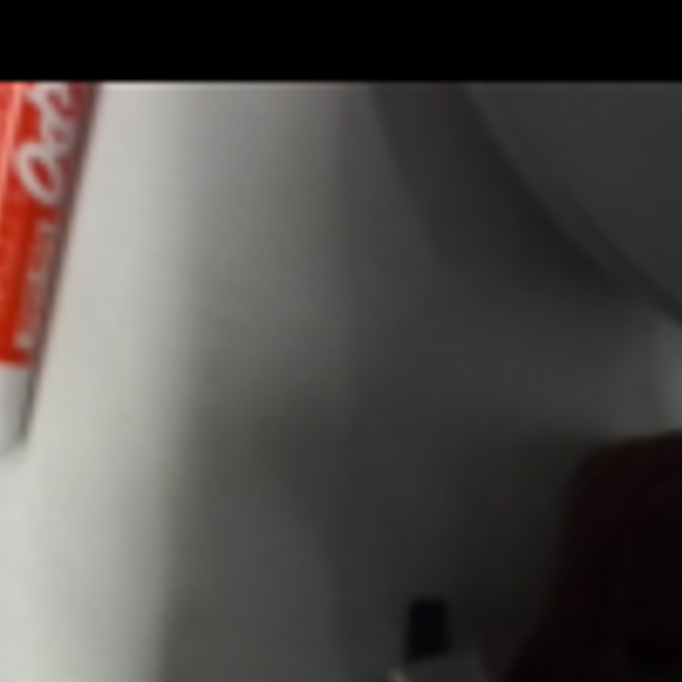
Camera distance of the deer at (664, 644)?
The distance between the lens and the deer at (664, 644) is 12.1cm.
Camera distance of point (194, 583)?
The distance between the lens and point (194, 583) is 16.4cm.
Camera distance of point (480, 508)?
The distance between the lens and point (480, 508) is 16.4cm.
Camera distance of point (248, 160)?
The distance between the lens and point (248, 160) is 16.7cm.
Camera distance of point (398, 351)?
The distance between the lens and point (398, 351) is 16.5cm.
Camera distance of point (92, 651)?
The distance between the lens and point (92, 651) is 16.3cm.
